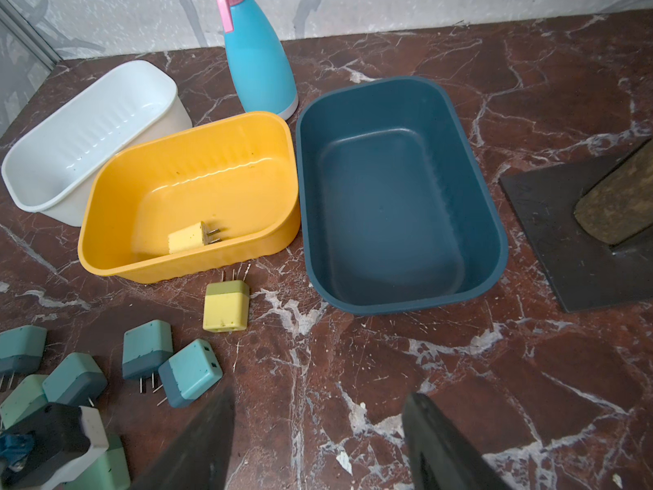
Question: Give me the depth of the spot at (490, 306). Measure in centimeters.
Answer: 26.7 cm

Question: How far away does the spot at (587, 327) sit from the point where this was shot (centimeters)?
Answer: 25.0 cm

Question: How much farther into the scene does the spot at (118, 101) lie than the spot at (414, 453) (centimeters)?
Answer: 34.9 cm

